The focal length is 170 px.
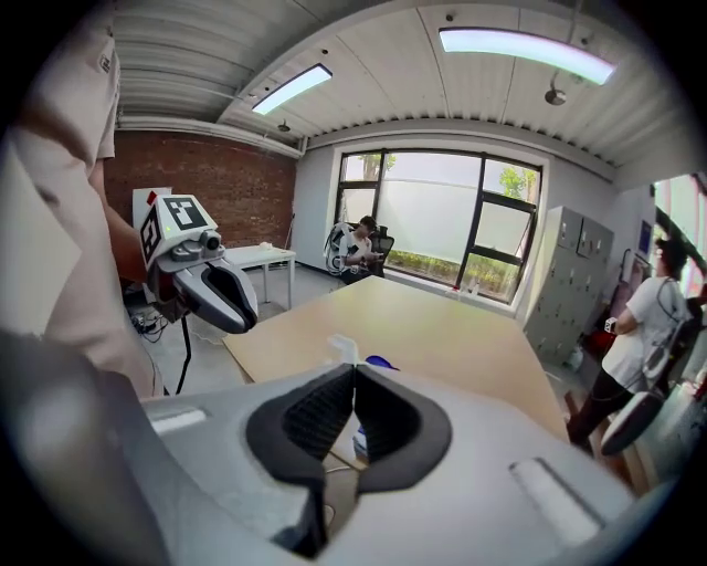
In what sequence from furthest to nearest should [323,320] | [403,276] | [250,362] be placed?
[403,276]
[323,320]
[250,362]

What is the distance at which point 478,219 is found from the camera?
222.0cm

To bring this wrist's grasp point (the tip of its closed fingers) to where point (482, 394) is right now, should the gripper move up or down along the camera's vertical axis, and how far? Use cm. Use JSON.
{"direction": "down", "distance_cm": 25.7}

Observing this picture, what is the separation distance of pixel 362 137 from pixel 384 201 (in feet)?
4.301

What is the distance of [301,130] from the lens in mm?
2683

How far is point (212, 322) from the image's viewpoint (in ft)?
0.496

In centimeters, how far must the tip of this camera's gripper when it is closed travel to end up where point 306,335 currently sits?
46.7

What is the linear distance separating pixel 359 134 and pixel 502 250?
125.69 inches

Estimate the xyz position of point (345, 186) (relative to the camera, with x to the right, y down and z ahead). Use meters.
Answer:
(-0.210, -2.080, 3.331)

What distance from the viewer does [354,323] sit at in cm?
63.1

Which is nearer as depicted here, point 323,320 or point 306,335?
point 306,335

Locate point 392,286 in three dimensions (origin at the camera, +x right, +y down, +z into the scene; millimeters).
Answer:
(247, 35, 1067)

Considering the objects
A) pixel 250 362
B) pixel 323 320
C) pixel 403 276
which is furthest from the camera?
pixel 403 276

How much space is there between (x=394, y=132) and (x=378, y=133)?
11.95 inches

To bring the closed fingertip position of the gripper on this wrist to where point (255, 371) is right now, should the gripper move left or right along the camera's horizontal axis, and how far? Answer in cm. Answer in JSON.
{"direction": "left", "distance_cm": 24.7}

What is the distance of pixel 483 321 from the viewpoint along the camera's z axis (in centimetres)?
73.4

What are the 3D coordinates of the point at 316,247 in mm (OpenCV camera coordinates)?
(-900, -810, 3796)

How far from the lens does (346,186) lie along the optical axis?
3.324 metres

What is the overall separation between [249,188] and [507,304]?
17.527 ft

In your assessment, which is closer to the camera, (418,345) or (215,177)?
(418,345)

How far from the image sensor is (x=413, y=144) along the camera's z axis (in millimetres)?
2288

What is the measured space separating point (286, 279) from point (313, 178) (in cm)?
236.4

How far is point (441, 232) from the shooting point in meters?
2.614

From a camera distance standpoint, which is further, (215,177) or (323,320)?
(215,177)

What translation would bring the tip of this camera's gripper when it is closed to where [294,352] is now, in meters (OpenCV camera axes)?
(-0.171, 0.155, 0.345)

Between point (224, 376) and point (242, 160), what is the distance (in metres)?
3.658

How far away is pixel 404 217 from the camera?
2878 mm
